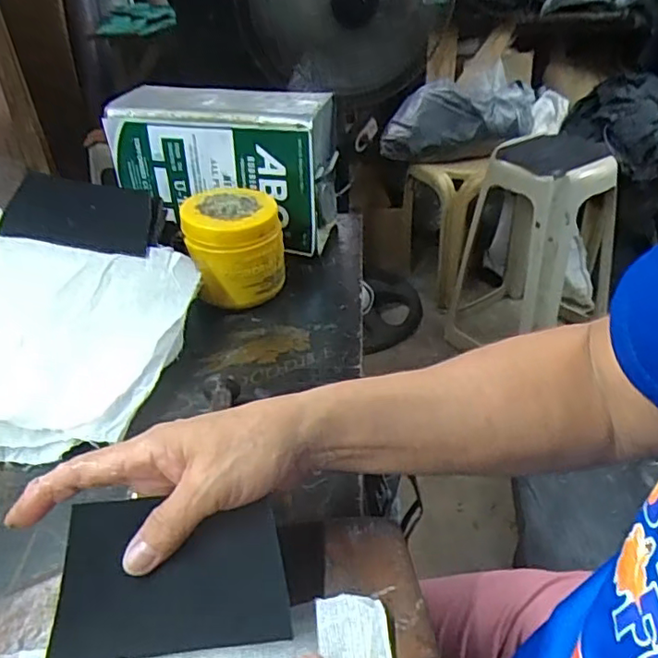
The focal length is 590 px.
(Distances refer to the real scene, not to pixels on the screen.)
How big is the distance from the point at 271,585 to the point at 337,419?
9.2 centimetres

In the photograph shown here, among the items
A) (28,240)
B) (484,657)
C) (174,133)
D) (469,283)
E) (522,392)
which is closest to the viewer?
(522,392)

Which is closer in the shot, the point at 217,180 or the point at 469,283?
the point at 217,180

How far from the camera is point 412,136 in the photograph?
160.6cm

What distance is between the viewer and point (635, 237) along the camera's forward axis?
174.3cm

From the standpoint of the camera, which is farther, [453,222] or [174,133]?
[453,222]

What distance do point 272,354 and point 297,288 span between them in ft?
0.37

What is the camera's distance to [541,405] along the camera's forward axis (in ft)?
1.13

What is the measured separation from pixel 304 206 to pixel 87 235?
228 mm

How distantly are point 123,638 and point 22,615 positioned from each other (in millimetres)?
67

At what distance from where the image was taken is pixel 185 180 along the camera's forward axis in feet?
2.10

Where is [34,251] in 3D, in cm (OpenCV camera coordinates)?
(-24.3, -6.4, 48.6)

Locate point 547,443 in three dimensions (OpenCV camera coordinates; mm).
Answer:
(129, 67, 346)

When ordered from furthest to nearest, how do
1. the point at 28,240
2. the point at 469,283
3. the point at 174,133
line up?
the point at 469,283, the point at 174,133, the point at 28,240

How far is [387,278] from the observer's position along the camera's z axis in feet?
6.59

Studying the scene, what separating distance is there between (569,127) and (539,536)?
120.0cm

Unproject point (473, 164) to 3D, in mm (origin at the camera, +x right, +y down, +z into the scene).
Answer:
(390, -445, 1587)

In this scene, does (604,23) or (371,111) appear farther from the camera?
(604,23)

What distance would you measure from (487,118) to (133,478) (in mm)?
1456

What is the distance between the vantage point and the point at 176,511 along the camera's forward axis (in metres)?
0.30

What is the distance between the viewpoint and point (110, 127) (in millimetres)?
637

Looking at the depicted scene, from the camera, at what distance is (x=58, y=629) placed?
0.29 m

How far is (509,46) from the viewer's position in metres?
1.66
